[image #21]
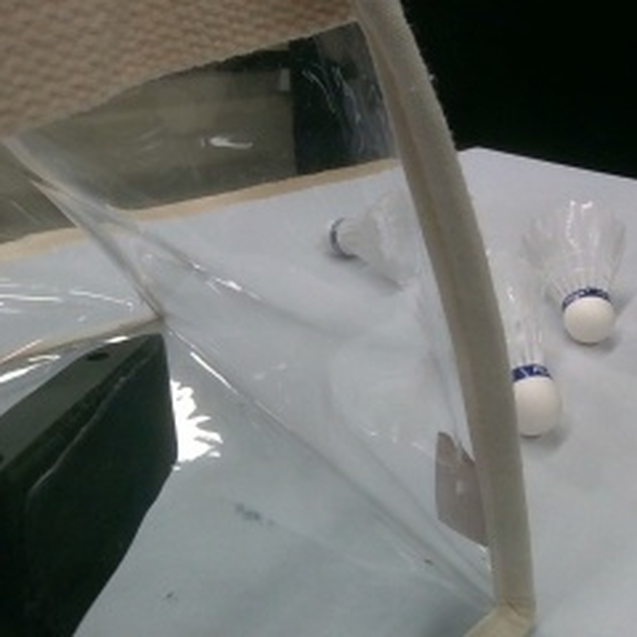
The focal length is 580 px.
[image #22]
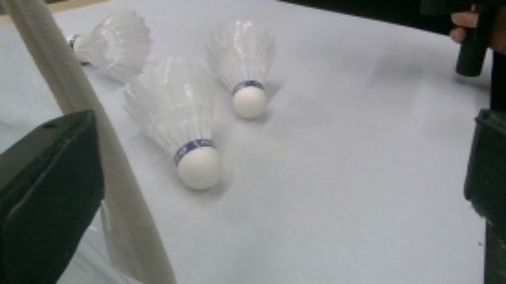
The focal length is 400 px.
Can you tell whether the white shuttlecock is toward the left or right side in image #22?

left

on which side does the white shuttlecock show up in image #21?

right

